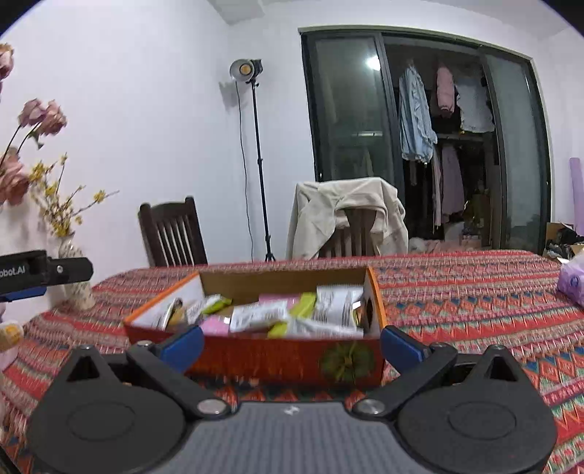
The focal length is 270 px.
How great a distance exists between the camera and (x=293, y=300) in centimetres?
40.2

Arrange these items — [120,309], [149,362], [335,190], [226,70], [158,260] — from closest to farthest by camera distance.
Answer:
[149,362] < [120,309] < [158,260] < [335,190] < [226,70]

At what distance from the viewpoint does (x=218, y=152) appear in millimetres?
1549

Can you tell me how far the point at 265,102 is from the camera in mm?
1738

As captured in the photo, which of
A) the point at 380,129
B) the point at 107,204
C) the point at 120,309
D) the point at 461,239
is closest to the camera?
the point at 120,309

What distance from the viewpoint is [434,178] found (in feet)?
9.045

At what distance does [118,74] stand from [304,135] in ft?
4.636

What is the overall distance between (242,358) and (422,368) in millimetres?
232

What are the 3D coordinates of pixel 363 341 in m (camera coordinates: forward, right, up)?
(0.242, 0.066, -0.074)

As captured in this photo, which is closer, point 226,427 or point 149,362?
point 226,427

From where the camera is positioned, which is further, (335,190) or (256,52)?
(256,52)

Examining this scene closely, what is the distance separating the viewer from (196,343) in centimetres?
11.6

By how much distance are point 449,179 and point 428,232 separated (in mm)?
729

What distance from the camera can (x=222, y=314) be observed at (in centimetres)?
46.8

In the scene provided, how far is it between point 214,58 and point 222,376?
1.978 metres

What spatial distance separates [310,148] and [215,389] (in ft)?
6.240

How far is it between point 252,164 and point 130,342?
1.715 metres

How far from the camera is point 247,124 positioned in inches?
68.68

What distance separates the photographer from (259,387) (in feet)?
0.916

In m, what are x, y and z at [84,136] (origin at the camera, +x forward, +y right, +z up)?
(0.603, -0.670, 0.408)

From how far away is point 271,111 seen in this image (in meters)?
1.764

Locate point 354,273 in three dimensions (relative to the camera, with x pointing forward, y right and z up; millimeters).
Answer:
(451, 103, -18)

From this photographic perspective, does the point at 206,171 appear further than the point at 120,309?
Yes
